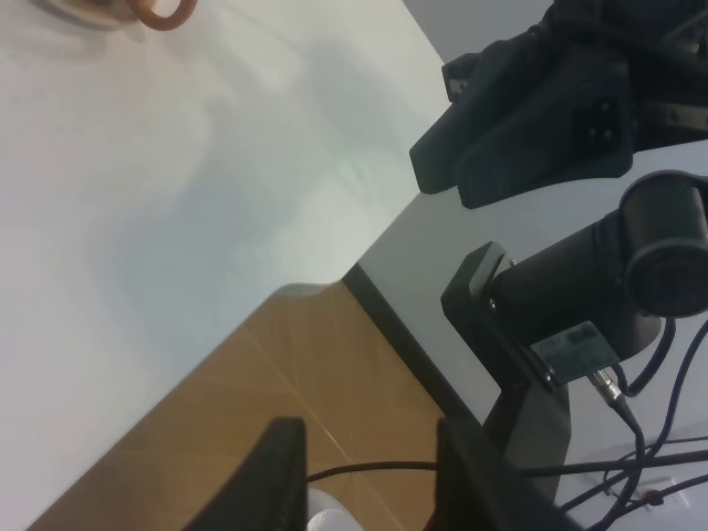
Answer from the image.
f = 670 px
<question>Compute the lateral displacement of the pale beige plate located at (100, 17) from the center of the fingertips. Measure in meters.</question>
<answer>0.137 meters to the left</answer>
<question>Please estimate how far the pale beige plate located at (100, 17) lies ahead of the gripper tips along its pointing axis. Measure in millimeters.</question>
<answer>274 millimeters</answer>
